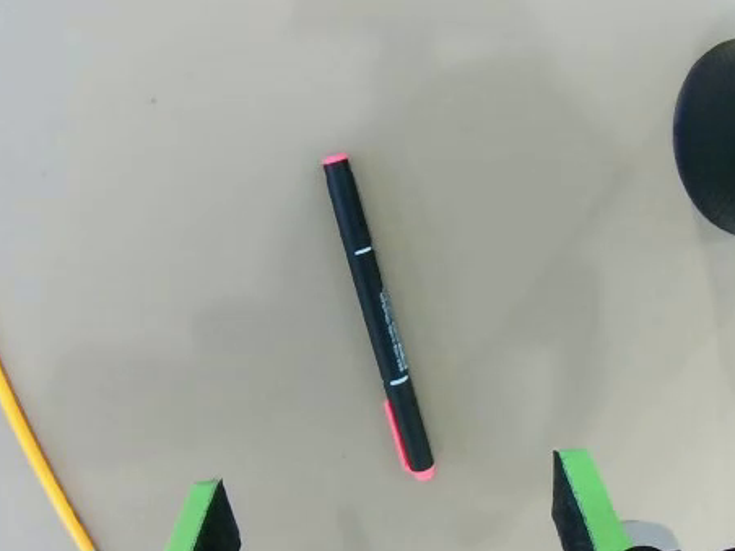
Q: Under 10 cm from the camera, the yellow pencil at (x=18, y=415)?
Options: Yes | No
A: No
Q: how far away is the spot at pixel (x=615, y=325) from the camera in this shot
Options: 33.2 cm | 22.2 cm
A: 22.2 cm
Q: Which of these is closer to the viewer: the spot at pixel (x=584, y=481) or the spot at pixel (x=80, y=33)?
Options: the spot at pixel (x=584, y=481) | the spot at pixel (x=80, y=33)
A: the spot at pixel (x=584, y=481)
Q: Along the viewing direction, how far away is the spot at pixel (x=402, y=64)?
Options: 38.2 cm | 19.8 cm | 10.3 cm
A: 19.8 cm
Q: How far is the spot at pixel (x=285, y=108) from me, looking through this camera?
Options: 4.7 cm | 20.4 cm | 9.8 cm
A: 20.4 cm
Q: Has the spot at pixel (x=90, y=202) got more than 30 cm of space between it and the camera?
Options: Yes | No
A: No
Q: How far is the spot at pixel (x=59, y=36) from me, looking through this camera?
Options: 42.2 cm | 19.8 cm
A: 19.8 cm
